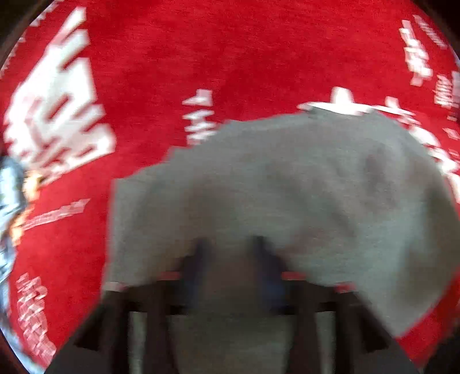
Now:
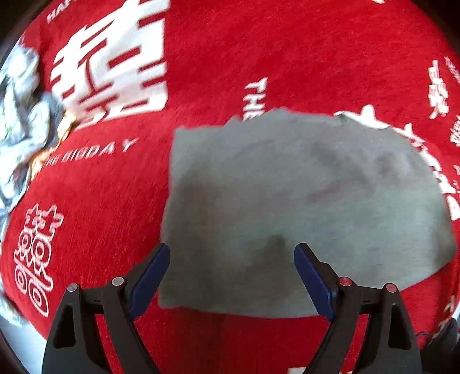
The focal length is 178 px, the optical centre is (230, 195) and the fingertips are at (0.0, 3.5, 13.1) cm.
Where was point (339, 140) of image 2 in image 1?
[306, 149]
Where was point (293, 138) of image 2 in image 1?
[246, 161]
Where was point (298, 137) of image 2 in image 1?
[251, 158]
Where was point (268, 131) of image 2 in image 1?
[214, 158]
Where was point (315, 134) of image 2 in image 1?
[274, 148]
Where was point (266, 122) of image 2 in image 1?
[211, 145]
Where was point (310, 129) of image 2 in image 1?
[267, 141]
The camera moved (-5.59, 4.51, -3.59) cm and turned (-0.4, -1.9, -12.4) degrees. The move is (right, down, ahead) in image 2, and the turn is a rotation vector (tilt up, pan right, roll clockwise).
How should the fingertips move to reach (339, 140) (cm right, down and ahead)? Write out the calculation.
Match in image 1: (306, 149)
Lens distortion: too large to triangulate
Depth by eye ≈ 19.4 cm
Right of the camera ≈ 14.4 cm
Down from the camera ≈ -7.3 cm
From the fingertips = (right, down, depth) − fingertips = (14.4, -7.3, 19.4) − (0.0, 3.5, 13.1) = (14.4, -10.8, 6.3) cm
Between the fingers? no
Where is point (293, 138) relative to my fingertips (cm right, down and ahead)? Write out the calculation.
Match in image 1: (246, 161)
Lens distortion: too large to triangulate
Depth by eye ≈ 20.7 cm
Right of the camera ≈ 8.0 cm
Down from the camera ≈ -7.2 cm
From the fingertips = (right, down, depth) − fingertips = (8.0, -7.2, 20.7) − (0.0, 3.5, 13.1) = (8.0, -10.7, 7.6) cm
Between the fingers? no
